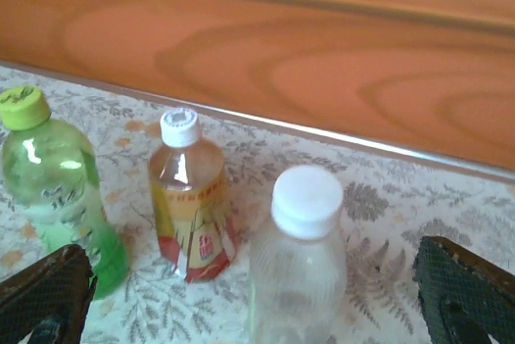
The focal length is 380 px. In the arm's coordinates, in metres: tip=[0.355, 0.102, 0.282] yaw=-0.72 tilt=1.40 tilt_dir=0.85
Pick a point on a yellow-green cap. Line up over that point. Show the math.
Yellow-green cap: at (23, 106)
Spot straight below the gripper: below the picture
Gap right in the picture ~ -0.147 m
Gap up in the picture ~ 0.148 m
Picture right, in the arm's axes = (cos(yaw), sin(yaw)) = (cos(-0.72), sin(-0.72)) = (0.752, -0.659)
Picture up, in the arm's axes = (-sin(yaw), cos(yaw)) = (0.659, 0.752)
Move = gap right * picture right + gap up * picture up = -0.147 * (0.752, -0.659) + 0.148 * (0.659, 0.752) = (-0.013, 0.208) m
Goal = tip + move = (0.355, 0.102) + (-0.013, 0.208) = (0.342, 0.310) m
Distance to move = sqrt((-0.013)**2 + 0.208**2) = 0.208 m
Lined up before moving (within 0.02 m)? 0.208 >= 0.02, so no
